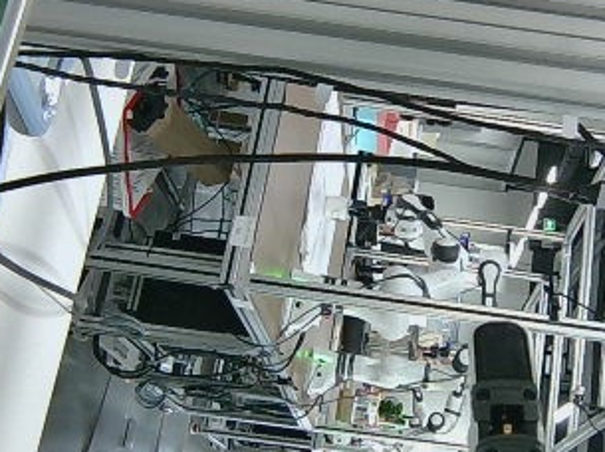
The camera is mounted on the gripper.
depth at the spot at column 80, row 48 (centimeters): 52.2
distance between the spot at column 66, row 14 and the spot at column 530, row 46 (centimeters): 24.4
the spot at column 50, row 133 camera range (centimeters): 102.2
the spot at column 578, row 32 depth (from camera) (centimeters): 47.8
